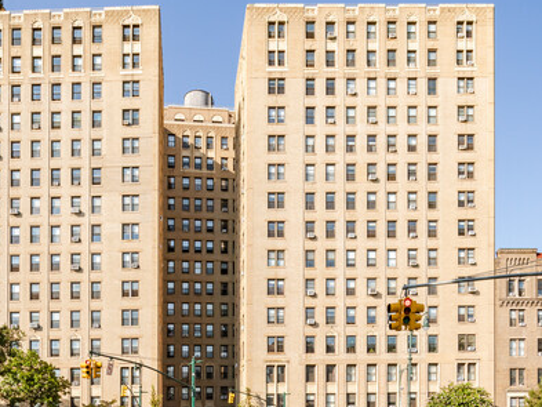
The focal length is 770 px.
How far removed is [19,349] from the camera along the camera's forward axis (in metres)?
78.1

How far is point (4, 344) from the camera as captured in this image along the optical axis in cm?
6484

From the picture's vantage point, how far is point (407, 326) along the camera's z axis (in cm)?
2960

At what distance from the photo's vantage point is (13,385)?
7230 cm

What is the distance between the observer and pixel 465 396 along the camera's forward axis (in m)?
77.7

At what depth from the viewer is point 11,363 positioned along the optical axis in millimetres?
72656

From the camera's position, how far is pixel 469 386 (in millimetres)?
79060

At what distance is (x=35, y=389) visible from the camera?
2848 inches
